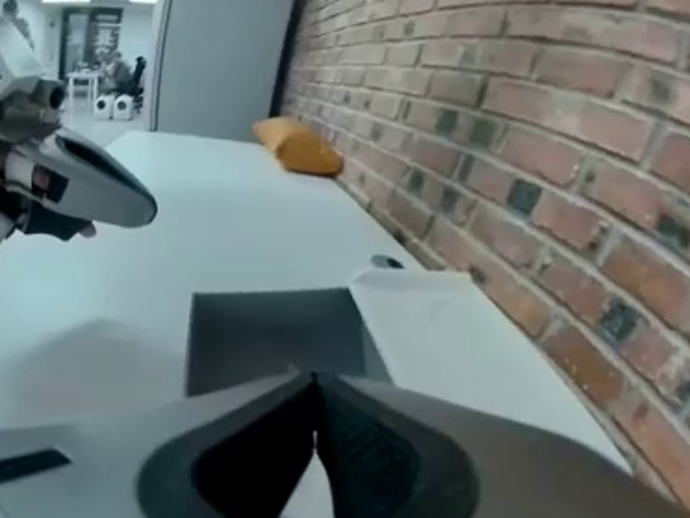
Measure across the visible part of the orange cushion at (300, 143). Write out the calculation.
Physical size ≈ 11.9 cm
Endpoints: (281, 163), (313, 131)
Size in pixels = sqrt((313 - 281)^2 + (163 - 131)^2) = 45 px
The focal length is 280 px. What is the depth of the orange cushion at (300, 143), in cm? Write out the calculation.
Depth = focal length * physical size / size in pixels = 280 * 11.9 / 45 = 74.0 cm
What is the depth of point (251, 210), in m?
0.48
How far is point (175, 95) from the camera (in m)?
1.01
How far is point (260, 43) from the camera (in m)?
1.03
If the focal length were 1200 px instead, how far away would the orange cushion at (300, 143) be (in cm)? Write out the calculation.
Depth = focal length * physical size / size in pixels = 1200 * 11.9 / 45 = 317.3 cm
